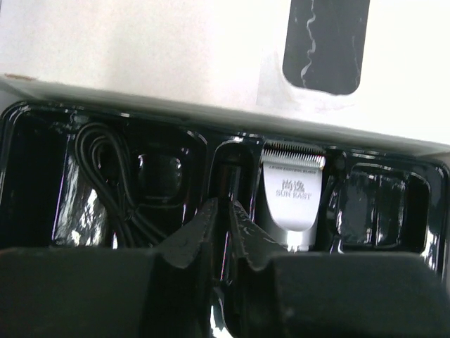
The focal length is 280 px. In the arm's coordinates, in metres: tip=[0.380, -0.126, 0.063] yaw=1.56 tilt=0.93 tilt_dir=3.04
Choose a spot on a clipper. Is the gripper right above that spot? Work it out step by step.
Clipper: at (292, 165)
Where the gripper would land: (221, 206)
Gap right in the picture: about 0.046 m
Gap up in the picture: about 0.024 m
Picture right, in the arm's axes = (cos(yaw), sin(yaw)) = (cos(1.56), sin(1.56)) = (0.011, 1.000)
Picture up, in the arm's axes = (-sin(yaw), cos(yaw)) = (-1.000, 0.011)
Move = gap right * picture right + gap up * picture up = 0.046 * (0.011, 1.000) + 0.024 * (-1.000, 0.011) = (-0.023, 0.046) m
Goal = tip + move = (0.380, -0.126) + (-0.023, 0.046) = (0.357, -0.080) m
Distance to move = sqrt((-0.023)^2 + 0.046^2) = 0.051 m
Lined up (within 0.02 m)? 0.051 >= 0.02, so no
